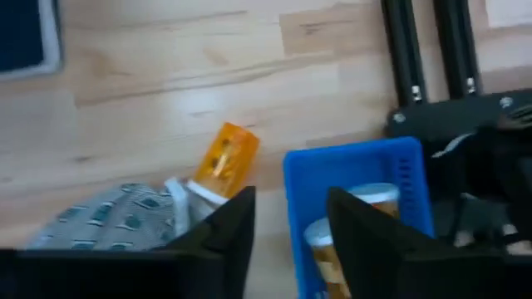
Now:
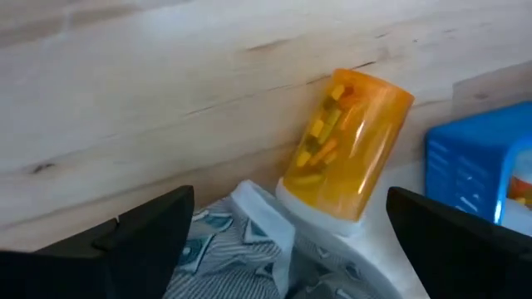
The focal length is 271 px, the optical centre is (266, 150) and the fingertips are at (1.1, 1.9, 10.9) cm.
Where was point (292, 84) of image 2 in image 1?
[210, 132]
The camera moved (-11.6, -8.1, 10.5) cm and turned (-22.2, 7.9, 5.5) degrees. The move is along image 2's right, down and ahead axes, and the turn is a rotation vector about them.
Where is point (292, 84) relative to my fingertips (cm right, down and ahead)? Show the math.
Same point in image 1: (210, 132)
Lens distortion: small
Corrected for the turn = (210, 132) rotated by (22.2, -7.9, -5.5) degrees = (153, 23)
Parallax in x = 153 − 292 = -139 px
Pixels from centre = 153 − 266 = -113 px
Depth = (focal length × move right − pixels from centre × move ahead) / parallax = (271 × (-11.6) − (-113) × 10.5) / (-139) = (-3143.6 − (-1186.5)) / (-139) = -1957.1 / (-139) = 14.1 cm
Right of the camera = (x − centre x) × depth / focal length = (292 − 266) × 14.1 / 271 = 1.4 cm
Down from the camera = (y − centre y) × depth / focal length = (84 − 150) × 14.1 / 271 = -3.4 cm
From the fingertips = (right, down, depth) − fingertips = (1.4, -3.4, 14.1) − (1.1, 1.9, 10.9) = (0.3, -5.3, 3.2) cm
Is that point where the fingertips would close? no
